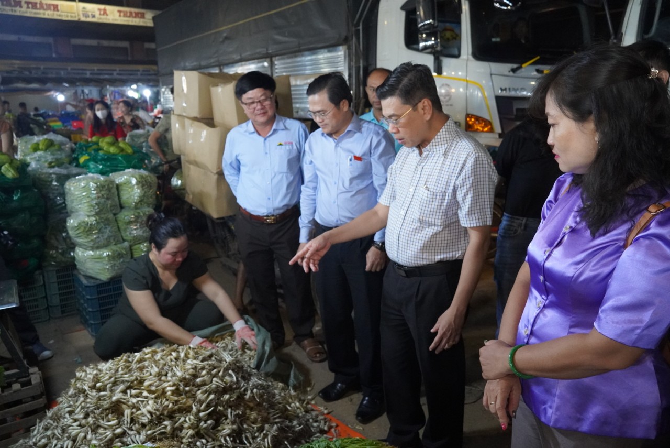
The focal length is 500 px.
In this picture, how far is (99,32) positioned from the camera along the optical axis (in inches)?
484

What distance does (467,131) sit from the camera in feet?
14.6

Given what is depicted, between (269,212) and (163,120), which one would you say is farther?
(163,120)

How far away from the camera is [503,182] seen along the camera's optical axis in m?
3.54

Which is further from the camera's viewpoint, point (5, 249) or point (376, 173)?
point (5, 249)

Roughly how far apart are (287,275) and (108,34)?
37.7 ft

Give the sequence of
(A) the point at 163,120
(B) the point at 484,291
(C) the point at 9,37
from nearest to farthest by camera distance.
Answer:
1. (B) the point at 484,291
2. (A) the point at 163,120
3. (C) the point at 9,37

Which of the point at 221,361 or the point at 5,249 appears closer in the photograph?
the point at 221,361

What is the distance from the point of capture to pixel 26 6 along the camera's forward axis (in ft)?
33.4

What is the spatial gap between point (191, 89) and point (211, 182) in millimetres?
963

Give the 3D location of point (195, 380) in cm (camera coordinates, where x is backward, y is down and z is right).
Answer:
(-213, 67, -60)

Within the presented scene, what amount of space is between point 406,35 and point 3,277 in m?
3.91

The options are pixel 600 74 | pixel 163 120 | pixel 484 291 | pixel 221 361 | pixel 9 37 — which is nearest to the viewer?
pixel 600 74

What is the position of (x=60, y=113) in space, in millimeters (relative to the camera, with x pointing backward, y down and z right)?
(-16484, -3668, -9118)

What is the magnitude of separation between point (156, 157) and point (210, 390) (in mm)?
4485

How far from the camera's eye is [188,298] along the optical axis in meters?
3.42

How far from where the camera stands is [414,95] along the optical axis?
80.4 inches

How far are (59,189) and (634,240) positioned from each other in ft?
14.7

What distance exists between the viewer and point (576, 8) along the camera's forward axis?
15.3 feet

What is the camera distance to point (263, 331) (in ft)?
10.5

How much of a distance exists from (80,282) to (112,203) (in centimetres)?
69

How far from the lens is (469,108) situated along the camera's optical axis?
4414 mm

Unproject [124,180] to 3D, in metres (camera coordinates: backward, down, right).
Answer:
(-4.08, -0.36, -1.73)
